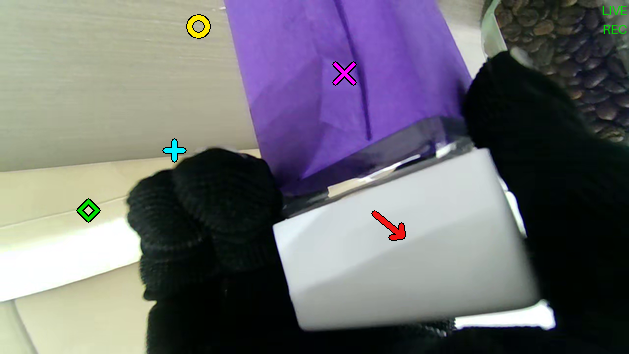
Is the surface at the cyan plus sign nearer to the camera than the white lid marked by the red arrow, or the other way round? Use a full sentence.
Measured from the camera, the closer of the white lid marked by the red arrow and the surface at the cyan plus sign is the white lid marked by the red arrow.
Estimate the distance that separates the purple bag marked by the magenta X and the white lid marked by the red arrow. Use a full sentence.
distance from the purple bag marked by the magenta X to the white lid marked by the red arrow is roughly 46mm
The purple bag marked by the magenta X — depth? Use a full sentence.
The camera sees the purple bag marked by the magenta X at a depth of 74mm.
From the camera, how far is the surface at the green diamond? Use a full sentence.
The distance between the lens and the surface at the green diamond is 309mm.
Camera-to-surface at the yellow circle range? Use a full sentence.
From the lens, the surface at the yellow circle is about 147mm away.
